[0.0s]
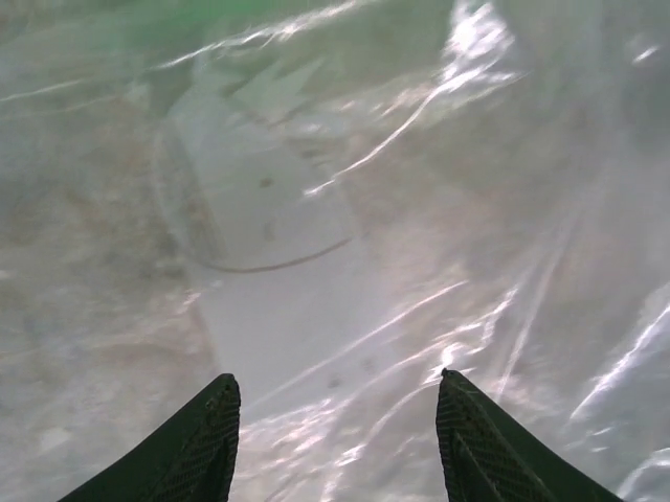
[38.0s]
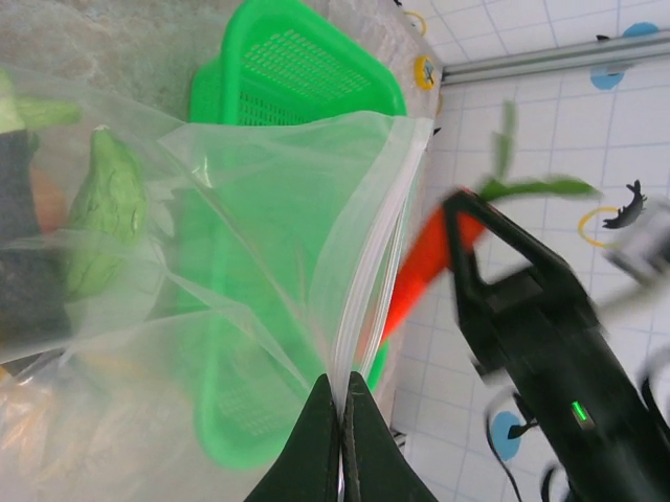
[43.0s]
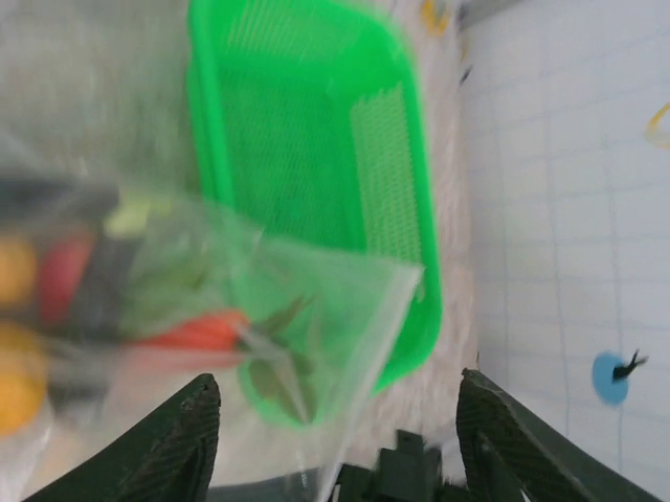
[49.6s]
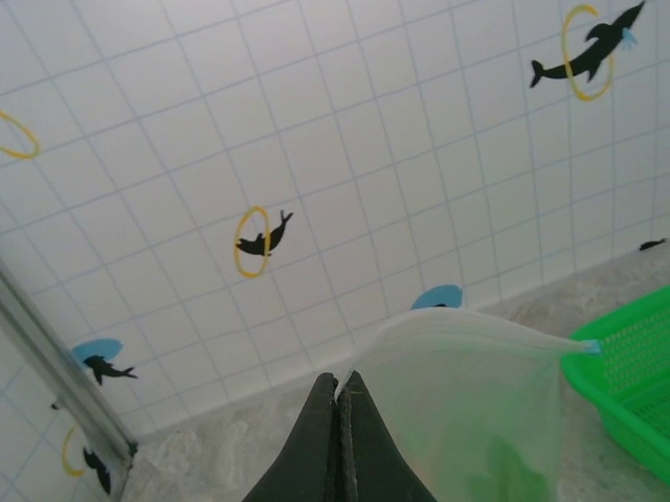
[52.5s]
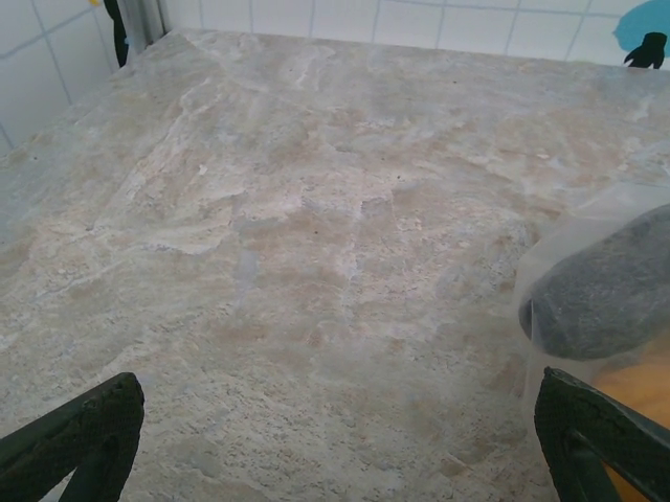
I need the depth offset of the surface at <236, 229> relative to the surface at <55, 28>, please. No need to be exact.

-15 centimeters.

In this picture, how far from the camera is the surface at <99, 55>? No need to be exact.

42 centimeters.

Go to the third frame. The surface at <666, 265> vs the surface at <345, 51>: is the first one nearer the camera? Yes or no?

No.

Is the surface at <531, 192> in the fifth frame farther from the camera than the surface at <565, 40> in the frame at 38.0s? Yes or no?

No.

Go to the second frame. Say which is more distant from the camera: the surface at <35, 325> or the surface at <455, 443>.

The surface at <455, 443>.

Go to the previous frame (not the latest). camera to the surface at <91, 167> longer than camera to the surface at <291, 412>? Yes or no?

No.

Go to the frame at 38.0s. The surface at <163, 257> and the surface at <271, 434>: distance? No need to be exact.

18 centimeters.

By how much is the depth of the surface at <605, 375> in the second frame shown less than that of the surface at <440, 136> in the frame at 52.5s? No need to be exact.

8 centimeters.

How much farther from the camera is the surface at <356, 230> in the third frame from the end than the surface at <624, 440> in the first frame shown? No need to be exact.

28 centimeters.

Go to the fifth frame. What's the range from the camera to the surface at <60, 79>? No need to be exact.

37 centimeters.

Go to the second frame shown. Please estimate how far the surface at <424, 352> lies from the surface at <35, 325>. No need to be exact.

68 centimeters.

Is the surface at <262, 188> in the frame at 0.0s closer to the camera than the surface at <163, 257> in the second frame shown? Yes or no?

Yes.

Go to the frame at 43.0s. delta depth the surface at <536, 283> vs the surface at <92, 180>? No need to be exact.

40 centimeters.

